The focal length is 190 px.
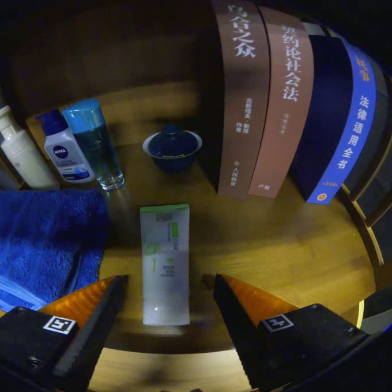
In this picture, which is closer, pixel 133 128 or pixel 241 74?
pixel 241 74

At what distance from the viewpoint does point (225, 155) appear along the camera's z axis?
0.598 feet

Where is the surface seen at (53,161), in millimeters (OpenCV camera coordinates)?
(-198, -61, 207)

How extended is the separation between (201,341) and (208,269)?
0.260ft

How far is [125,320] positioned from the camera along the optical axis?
4.82 inches

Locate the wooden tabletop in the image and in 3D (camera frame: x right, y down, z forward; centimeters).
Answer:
(291,245), at (10.6, 5.9, 18.1)

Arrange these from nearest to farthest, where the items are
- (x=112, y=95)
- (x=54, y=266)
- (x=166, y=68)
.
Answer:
(x=54, y=266), (x=166, y=68), (x=112, y=95)

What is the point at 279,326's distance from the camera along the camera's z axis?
0.189 ft

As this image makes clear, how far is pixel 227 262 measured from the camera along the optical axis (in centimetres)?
16.9

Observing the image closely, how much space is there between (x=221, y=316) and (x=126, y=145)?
329 millimetres

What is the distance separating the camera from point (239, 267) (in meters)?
0.17

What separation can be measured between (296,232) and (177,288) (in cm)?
14.7

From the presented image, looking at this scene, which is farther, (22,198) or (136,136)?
(136,136)

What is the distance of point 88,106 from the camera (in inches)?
5.64

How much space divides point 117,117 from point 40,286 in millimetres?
298

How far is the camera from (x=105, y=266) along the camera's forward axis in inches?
6.31

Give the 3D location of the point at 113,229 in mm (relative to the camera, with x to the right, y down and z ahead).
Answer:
(-92, 43, 193)

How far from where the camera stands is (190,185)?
0.24m
